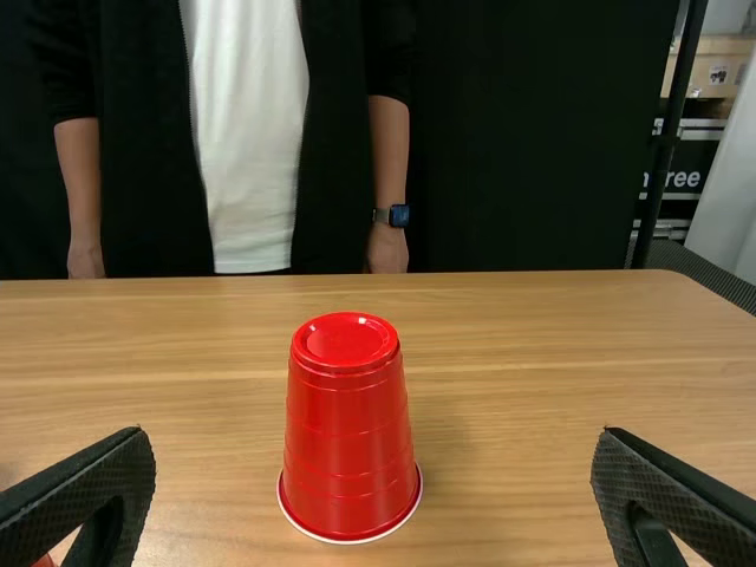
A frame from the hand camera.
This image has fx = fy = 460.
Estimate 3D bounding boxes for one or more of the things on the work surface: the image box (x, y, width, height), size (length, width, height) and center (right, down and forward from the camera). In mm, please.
- red plastic cup: [278, 313, 144, 232]; [71, 70, 115]; [-17, 90, 274] mm

